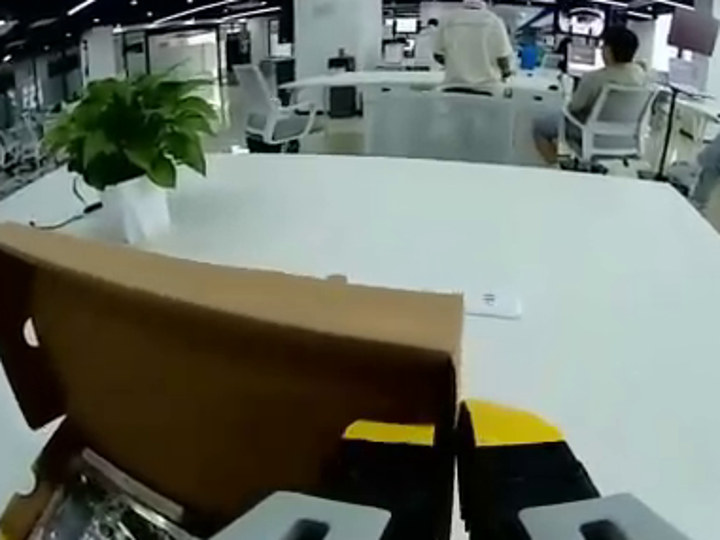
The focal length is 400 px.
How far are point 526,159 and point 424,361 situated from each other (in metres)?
2.951

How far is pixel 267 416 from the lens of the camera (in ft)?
0.457

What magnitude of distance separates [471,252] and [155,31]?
6.639 m

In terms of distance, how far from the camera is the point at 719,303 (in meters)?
0.410

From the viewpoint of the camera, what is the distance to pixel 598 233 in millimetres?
625

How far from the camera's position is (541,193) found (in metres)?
0.793

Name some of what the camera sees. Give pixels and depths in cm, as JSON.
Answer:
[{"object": "raised lid", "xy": [218, 376], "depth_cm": 14.0}, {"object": "potted plant", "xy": [135, 131], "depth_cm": 60.7}]

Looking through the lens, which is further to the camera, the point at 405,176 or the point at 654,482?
the point at 405,176

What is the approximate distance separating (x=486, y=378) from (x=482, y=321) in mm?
93

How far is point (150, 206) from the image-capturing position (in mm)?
711

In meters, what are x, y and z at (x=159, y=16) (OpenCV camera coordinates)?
(-3.534, -3.901, 4.955)

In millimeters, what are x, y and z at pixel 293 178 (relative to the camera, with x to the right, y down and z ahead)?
(-169, -223, 970)

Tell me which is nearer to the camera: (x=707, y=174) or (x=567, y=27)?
(x=707, y=174)

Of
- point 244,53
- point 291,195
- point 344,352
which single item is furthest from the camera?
point 244,53

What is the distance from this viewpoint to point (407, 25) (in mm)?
5035

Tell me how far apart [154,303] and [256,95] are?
9.021 feet

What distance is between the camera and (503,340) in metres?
0.434

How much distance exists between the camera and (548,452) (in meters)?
0.079
